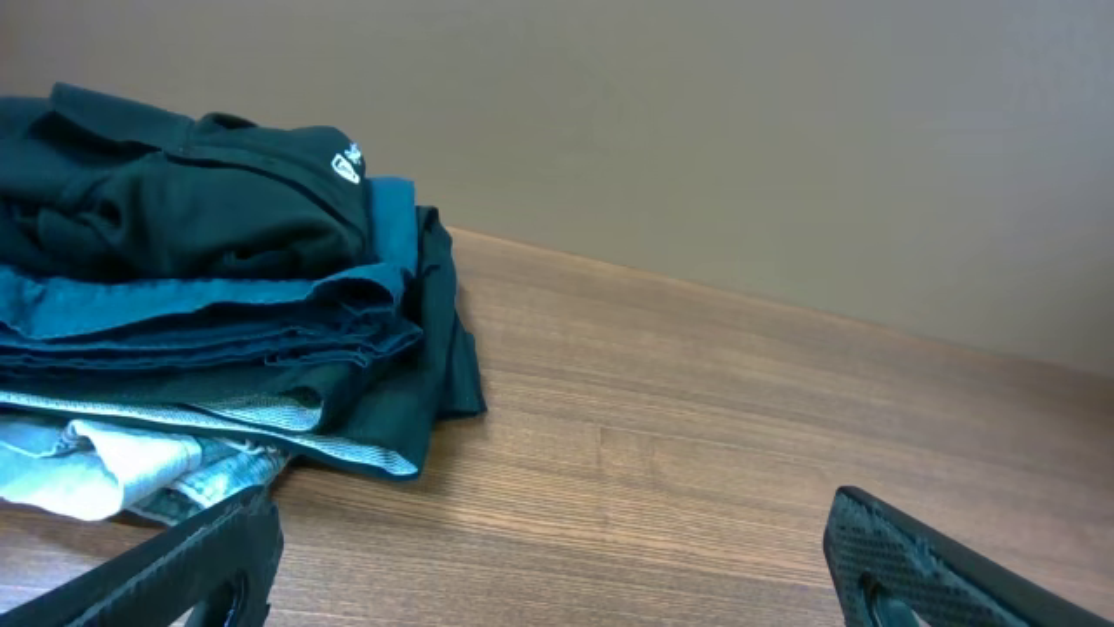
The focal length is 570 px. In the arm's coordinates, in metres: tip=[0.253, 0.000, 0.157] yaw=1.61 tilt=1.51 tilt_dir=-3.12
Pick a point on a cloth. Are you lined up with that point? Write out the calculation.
Cloth: at (87, 469)
Where the gripper would land if it went straight down: below the image
Gap right in the image ~ -0.167 m
Gap up in the image ~ 0.106 m
Image right, in the arm's axes = (cos(yaw), sin(yaw)) = (cos(1.61), sin(1.61)) = (-0.039, 0.999)
Image up, in the arm's axes = (-sin(yaw), cos(yaw)) = (-0.999, -0.039)
Move = gap right * image right + gap up * image up = -0.167 * (-0.039, 0.999) + 0.106 * (-0.999, -0.039) = (-0.099, -0.171) m
Target = tip + move = (0.253, 0.000) + (-0.099, -0.171) = (0.154, -0.171) m
Distance to move = sqrt((-0.099)**2 + (-0.171)**2) = 0.198 m
Lined up (within 0.02 m)? 0.198 >= 0.02, so no
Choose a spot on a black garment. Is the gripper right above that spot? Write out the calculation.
Black garment: at (148, 194)
Where the gripper would land if it went straight down: below the image
Gap right in the image ~ -0.187 m
Gap up in the image ~ 0.192 m
Image right, in the arm's axes = (cos(yaw), sin(yaw)) = (cos(1.61), sin(1.61)) = (-0.039, 0.999)
Image up, in the arm's axes = (-sin(yaw), cos(yaw)) = (-0.999, -0.039)
Move = gap right * image right + gap up * image up = -0.187 * (-0.039, 0.999) + 0.192 * (-0.999, -0.039) = (-0.185, -0.194) m
Target = tip + move = (0.253, 0.000) + (-0.185, -0.194) = (0.068, -0.194) m
Distance to move = sqrt((-0.185)**2 + (-0.194)**2) = 0.268 m
Lined up (within 0.02 m)? 0.268 >= 0.02, so no
